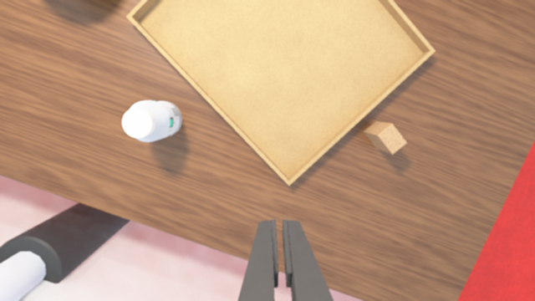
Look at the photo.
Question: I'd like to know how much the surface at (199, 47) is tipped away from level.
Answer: 0°

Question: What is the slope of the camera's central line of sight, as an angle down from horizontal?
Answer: 82°

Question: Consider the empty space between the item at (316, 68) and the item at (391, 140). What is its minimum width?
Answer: 1.9 centimetres

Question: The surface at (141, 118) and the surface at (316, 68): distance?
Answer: 22.3 centimetres

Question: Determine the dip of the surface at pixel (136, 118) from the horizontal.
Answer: 0°

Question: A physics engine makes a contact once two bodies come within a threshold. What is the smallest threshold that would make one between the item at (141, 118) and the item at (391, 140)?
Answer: 24.1 centimetres

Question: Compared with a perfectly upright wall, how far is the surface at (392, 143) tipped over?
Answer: 89°

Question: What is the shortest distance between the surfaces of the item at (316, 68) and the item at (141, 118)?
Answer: 3.7 centimetres

